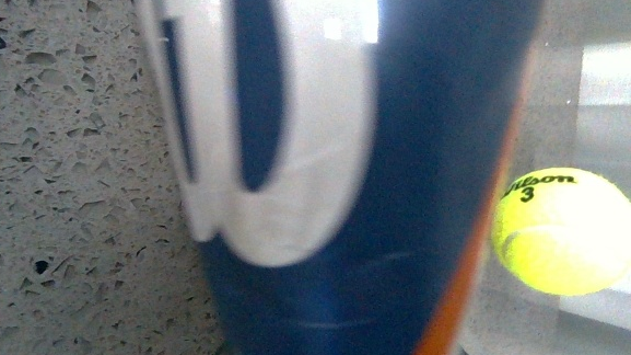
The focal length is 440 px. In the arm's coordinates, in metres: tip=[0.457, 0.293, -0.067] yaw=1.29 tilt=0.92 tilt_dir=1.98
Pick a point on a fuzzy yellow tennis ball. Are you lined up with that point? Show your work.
Fuzzy yellow tennis ball: pixel (562, 230)
Going straight down, the gripper lands at: (234, 254)
Offset right in the image ≈ 0.170 m
Offset up in the image ≈ -0.002 m
Image right, in the arm's axes = (cos(yaw), sin(yaw)) = (cos(1.29), sin(1.29)) = (0.277, 0.961)
Image up, in the arm's axes = (-sin(yaw), cos(yaw)) = (-0.961, 0.277)
Move = offset right × image right + offset up × image up = 0.170 × (0.277, 0.961) + (-0.002) × (-0.961, 0.277) = (0.049, 0.163) m
New position = tip + move = (0.457, 0.293) + (0.049, 0.163) = (0.506, 0.456) m
Length of the move = √(0.049² + 0.163²) = 0.170 m
Lined up (within 0.02 m)? 0.170 ≥ 0.02, so no
